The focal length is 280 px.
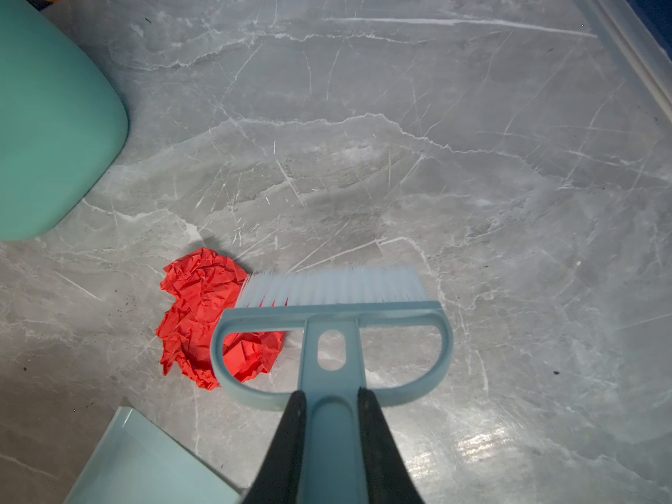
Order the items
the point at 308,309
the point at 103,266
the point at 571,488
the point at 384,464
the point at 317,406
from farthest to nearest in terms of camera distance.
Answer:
the point at 103,266, the point at 571,488, the point at 308,309, the point at 317,406, the point at 384,464

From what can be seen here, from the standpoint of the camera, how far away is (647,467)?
7.37 inches

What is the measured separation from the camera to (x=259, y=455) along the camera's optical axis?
0.743 ft

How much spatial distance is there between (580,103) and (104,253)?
0.435 meters

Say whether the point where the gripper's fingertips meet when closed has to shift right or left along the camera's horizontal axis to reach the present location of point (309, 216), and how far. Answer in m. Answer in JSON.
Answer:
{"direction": "left", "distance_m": 0.021}

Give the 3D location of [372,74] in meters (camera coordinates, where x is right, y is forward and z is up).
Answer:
(0.033, 0.252, 0.151)

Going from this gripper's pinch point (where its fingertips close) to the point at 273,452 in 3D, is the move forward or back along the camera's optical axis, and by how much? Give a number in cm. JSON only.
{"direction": "back", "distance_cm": 3.1}

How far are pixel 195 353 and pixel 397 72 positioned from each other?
288mm

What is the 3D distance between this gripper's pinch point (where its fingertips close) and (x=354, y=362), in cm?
1.5

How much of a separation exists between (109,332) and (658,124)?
478 millimetres

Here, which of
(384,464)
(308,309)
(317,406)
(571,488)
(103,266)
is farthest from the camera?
(103,266)

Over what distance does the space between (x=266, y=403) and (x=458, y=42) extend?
294mm

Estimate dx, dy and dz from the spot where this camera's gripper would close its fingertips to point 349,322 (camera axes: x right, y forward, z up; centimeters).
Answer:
(0.8, 2.5, 2.0)

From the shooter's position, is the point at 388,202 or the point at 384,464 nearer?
the point at 384,464

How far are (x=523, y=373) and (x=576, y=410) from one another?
37 mm

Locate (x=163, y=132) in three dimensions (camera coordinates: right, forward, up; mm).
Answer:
(-175, 281, 114)

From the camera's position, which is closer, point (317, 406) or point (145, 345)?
point (317, 406)

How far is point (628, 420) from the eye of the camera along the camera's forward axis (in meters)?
0.191

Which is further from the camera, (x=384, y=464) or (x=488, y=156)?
(x=488, y=156)

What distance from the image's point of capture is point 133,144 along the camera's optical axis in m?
0.285

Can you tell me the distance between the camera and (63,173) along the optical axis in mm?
251

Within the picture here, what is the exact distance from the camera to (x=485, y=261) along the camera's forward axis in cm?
21.6

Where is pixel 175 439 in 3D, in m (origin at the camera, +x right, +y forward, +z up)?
(-0.134, 0.239, -0.146)

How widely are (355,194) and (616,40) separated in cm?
23.8

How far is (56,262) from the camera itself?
28.1 centimetres

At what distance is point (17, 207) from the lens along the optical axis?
0.243 meters

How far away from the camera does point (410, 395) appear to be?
10.3cm
